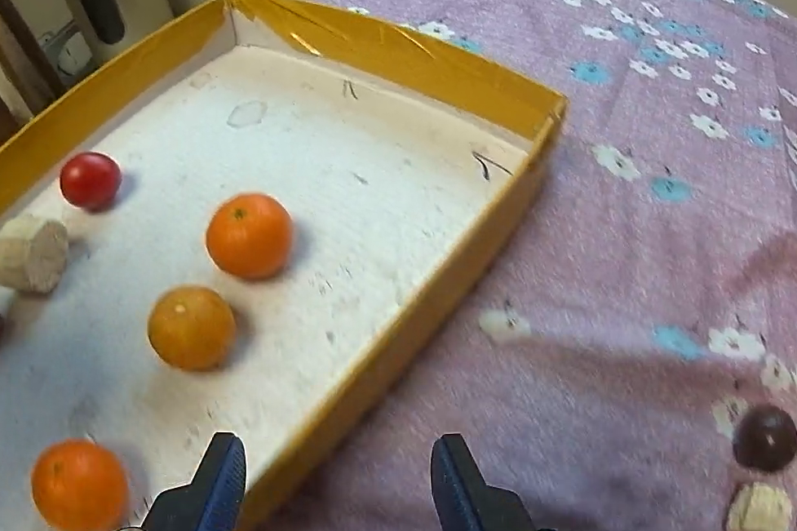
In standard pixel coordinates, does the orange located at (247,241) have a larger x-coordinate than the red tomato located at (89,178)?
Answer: Yes
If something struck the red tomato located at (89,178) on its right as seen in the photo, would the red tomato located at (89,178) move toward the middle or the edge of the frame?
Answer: The edge
